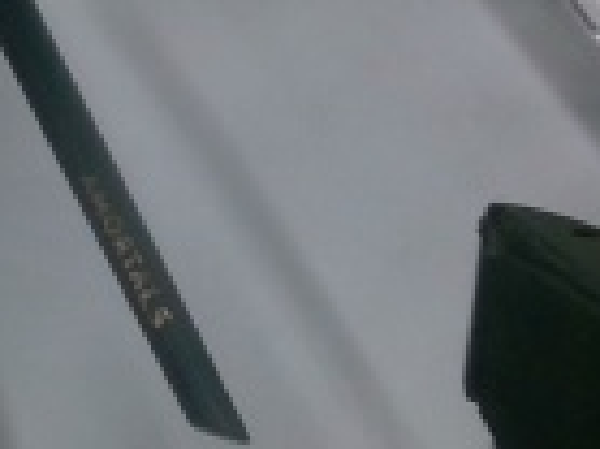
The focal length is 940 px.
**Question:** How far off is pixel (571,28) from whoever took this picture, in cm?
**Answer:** Pixel (571,28) sits about 26.0 cm away.

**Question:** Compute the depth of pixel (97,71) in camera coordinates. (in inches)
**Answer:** 8.8 in.

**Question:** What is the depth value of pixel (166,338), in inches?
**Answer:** 4.1 in or so.

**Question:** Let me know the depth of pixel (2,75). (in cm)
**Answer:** 21.8 cm, roughly.

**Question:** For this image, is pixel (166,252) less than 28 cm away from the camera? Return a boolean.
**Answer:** True

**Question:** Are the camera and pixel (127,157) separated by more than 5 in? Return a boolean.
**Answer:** True

